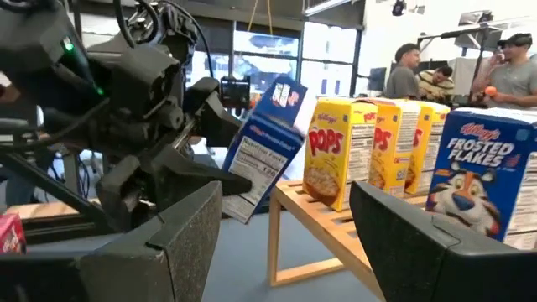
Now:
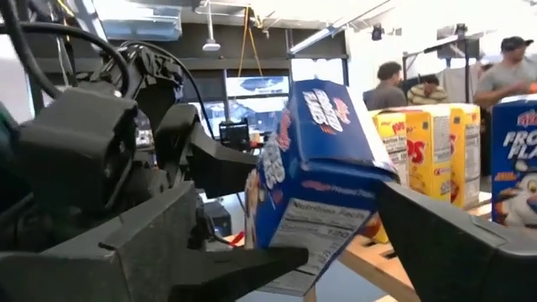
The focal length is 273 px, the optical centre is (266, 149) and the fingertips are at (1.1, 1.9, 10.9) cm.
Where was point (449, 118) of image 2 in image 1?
[418, 115]
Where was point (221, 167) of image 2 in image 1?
[221, 125]
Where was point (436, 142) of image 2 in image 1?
[401, 134]
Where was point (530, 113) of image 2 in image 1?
[471, 125]
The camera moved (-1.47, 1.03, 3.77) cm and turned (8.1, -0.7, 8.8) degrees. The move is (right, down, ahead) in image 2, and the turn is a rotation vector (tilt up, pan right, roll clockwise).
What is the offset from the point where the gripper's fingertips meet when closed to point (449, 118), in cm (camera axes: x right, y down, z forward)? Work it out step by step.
Match in image 1: (418, 115)
Lens distortion: small
Without the rotation = (418, 115) rotated by (-8.1, 0.7, -8.8) degrees = (416, 131)
Shift in x = 416 - 449 = -33 px
Pixels from centre = 416 - 266 = 150 px
Depth = (focal length × move right - pixels from centre × move ahead) / shift = (273 × (-1.47) - 150 × 3.77) / (-33) = (-401.31 - 565.5) / (-33) = -966.81 / (-33) = 29.3 cm
Right of the camera ≈ 19.8 cm
Down from the camera ≈ -3.3 cm
Offset = (right, down, depth) - fingertips = (19.8, -3.3, 29.3) - (1.1, 1.9, 10.9) = (18.7, -5.2, 18.4) cm
Between the fingers? no
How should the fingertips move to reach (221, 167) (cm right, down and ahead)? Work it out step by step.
Match in image 1: (221, 125)
Lens distortion: small
Without the rotation = (221, 125) rotated by (-8.1, 0.7, -8.8) degrees = (224, 170)
Shift in x = 224 - 221 = 3 px, too small to triangulate
Depth ≈ 18.9 cm
Right of the camera = (x - centre x) × depth / focal length = (221 - 266) × 18.9 / 273 = -3.1 cm
Down from the camera = (y - centre y) × depth / focal length = (167 - 149) × 18.9 / 273 = 1.2 cm
Offset = (right, down, depth) - fingertips = (-3.1, 1.2, 18.9) - (1.1, 1.9, 10.9) = (-4.2, -0.7, 8.0) cm
Between the fingers? no
